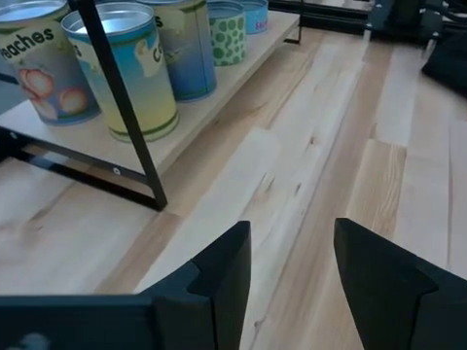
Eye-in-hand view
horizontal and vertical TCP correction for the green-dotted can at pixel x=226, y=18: left by 5.3 cm; up by 10.4 cm
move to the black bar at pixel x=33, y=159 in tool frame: left by 26.2 cm; down by 4.2 cm; forward by 23.1 cm
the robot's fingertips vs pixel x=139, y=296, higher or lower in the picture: higher
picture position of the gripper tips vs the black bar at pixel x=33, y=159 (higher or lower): lower
